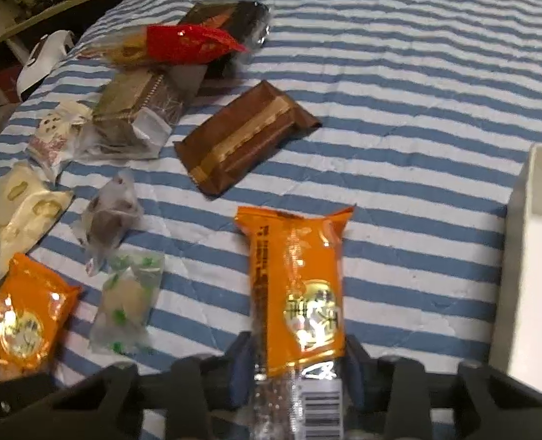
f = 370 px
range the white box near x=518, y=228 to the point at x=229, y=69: 0.227 m.
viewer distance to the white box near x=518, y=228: 0.136 m.
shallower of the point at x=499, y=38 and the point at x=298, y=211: The point at x=298, y=211.
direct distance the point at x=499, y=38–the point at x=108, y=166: 0.327 m.
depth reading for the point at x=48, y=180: 0.258 m.
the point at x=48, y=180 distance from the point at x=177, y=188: 0.125 m.
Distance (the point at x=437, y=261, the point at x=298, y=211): 0.079 m.
